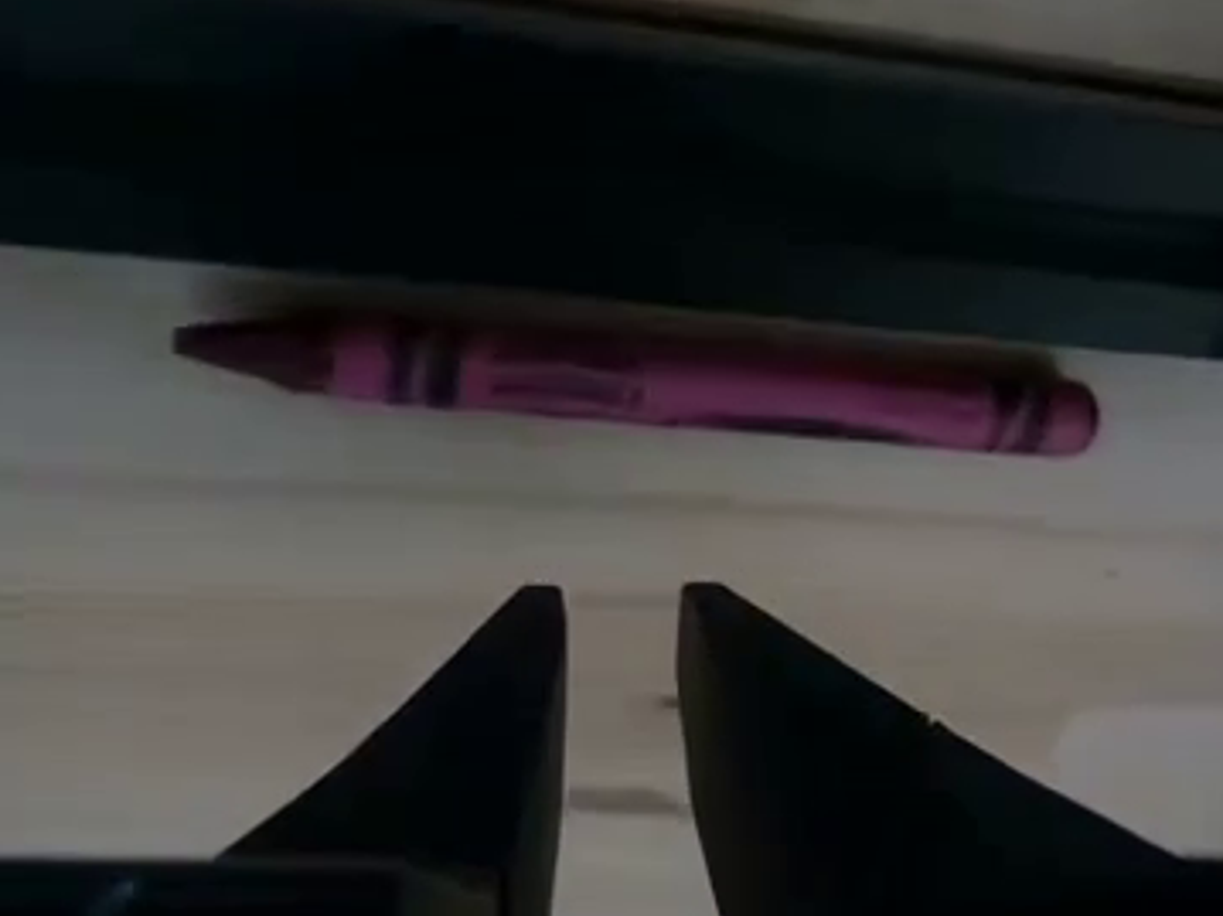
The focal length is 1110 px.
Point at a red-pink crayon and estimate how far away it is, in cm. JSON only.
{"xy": [366, 359], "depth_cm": 10.6}
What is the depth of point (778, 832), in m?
0.075
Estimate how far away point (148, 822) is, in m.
0.148
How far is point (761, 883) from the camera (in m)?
0.079
